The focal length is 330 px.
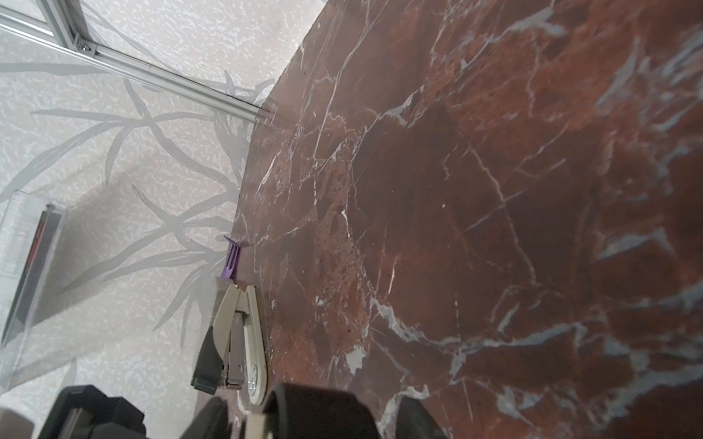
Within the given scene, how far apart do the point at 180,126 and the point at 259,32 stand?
0.313 metres

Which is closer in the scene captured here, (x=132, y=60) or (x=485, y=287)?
(x=485, y=287)

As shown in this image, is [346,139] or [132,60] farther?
[132,60]

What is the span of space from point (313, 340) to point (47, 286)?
0.664 metres

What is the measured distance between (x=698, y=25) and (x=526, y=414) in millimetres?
115

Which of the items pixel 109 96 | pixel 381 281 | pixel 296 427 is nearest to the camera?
pixel 296 427

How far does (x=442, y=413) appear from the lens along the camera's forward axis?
0.140 metres

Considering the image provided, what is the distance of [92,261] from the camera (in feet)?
2.040

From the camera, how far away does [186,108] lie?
734 millimetres

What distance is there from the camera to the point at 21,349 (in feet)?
1.812

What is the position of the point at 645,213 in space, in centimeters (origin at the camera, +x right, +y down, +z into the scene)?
(7.9, -0.1, 10.2)

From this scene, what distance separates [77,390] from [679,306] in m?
0.227

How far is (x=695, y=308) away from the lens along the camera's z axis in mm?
90

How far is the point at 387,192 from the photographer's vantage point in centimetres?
21.1

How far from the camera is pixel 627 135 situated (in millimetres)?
110

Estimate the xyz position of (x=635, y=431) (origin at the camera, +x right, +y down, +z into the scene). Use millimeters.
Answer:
(71, 50, 92)

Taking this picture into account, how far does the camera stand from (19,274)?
1.612ft

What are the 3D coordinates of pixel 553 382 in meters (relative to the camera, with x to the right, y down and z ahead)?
(0.061, 0.047, 0.110)

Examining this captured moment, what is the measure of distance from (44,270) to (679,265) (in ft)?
2.715

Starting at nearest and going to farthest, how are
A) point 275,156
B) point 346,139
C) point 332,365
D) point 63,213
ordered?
point 332,365, point 346,139, point 275,156, point 63,213

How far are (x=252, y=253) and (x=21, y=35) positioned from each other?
646 millimetres

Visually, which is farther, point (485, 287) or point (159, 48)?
point (159, 48)

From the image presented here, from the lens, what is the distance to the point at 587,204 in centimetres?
11.5
